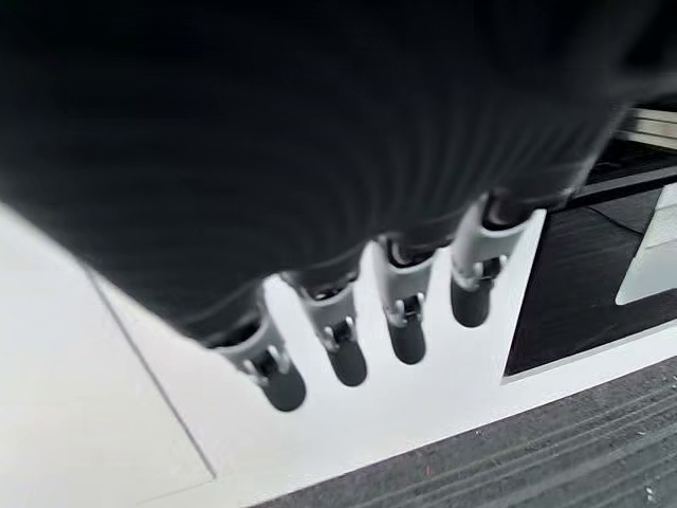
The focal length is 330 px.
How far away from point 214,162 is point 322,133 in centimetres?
1.5

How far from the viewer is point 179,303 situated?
6.5 cm

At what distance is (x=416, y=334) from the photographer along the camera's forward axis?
0.142 m

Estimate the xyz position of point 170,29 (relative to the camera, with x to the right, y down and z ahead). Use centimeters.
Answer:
(-1.8, -2.5, 3.4)

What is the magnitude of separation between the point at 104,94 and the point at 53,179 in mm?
13

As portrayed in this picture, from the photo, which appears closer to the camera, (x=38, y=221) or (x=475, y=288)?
(x=38, y=221)

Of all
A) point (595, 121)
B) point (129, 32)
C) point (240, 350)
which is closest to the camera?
point (129, 32)

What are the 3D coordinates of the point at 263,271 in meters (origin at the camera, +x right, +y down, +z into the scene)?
(-0.016, -0.001, 0.063)

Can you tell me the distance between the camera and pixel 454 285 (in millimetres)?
122

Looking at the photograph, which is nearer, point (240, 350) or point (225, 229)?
point (225, 229)

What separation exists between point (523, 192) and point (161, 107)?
0.229 ft

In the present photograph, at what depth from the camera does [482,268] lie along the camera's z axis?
11.0cm

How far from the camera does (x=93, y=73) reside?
35 millimetres

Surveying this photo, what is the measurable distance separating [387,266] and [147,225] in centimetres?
7.2

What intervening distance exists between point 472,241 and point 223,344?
7.6 centimetres

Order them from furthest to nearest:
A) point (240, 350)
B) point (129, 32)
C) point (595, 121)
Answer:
point (240, 350), point (595, 121), point (129, 32)

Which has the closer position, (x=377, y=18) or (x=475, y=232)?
(x=377, y=18)

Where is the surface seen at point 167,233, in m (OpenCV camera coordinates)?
(-0.027, -0.006, 0.050)

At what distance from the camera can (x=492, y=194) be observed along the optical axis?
7.9 centimetres

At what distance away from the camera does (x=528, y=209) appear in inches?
3.23

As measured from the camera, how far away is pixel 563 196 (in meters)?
0.077

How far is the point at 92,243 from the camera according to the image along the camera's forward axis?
0.049 meters

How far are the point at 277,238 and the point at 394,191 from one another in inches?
0.86
